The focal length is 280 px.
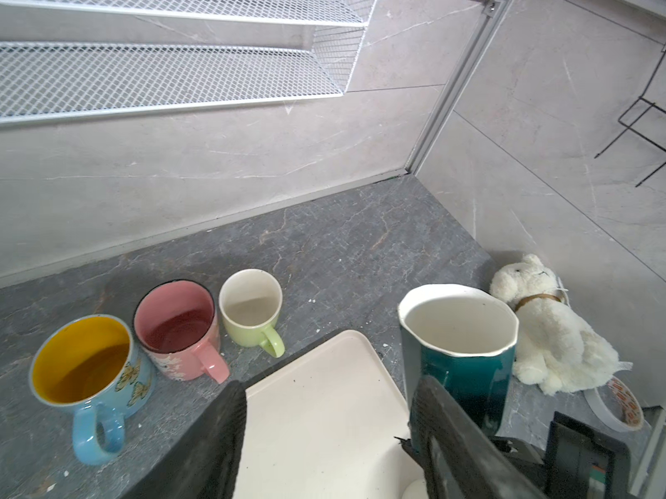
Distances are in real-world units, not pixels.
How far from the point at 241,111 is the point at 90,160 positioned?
22.0 centimetres

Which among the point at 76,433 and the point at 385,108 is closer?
the point at 76,433

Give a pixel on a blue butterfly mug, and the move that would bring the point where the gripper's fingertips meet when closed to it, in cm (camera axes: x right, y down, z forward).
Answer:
(88,367), offset (-29.8, 8.8, 24.8)

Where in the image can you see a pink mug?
[180,329]

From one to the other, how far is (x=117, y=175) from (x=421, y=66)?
2.005ft

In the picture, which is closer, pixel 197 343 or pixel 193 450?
pixel 193 450

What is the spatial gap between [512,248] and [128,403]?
2.643ft

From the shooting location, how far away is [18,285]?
414 mm

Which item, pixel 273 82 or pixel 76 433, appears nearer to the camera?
pixel 76 433

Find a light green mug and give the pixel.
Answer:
(250,311)

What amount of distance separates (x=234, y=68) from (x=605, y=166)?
2.167ft

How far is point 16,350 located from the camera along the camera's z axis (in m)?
0.373

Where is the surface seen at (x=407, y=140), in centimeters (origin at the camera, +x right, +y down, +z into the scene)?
(20.8, -28.4, 76.7)

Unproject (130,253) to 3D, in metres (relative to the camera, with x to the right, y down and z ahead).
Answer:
(-0.348, 0.006, 0.480)

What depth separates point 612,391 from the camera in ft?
1.780

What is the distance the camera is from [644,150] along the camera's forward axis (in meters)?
0.473

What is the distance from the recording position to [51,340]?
11.49 inches

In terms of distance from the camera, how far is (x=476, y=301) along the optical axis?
0.231 metres

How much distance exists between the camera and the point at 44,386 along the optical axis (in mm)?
281

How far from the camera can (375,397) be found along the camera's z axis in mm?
444
